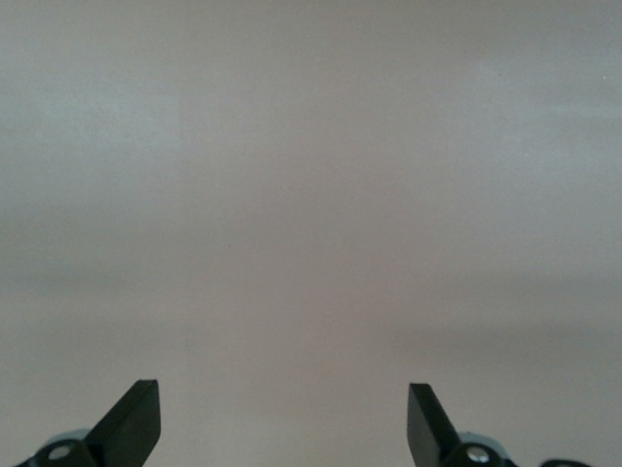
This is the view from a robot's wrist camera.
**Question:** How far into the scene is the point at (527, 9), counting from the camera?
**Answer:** 49.5cm.

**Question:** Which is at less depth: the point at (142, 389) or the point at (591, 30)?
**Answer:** The point at (142, 389).

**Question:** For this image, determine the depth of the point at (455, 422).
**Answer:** 55.4cm.

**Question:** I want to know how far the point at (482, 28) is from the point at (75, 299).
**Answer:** 61.0cm.

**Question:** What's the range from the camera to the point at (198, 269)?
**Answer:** 54.3cm.

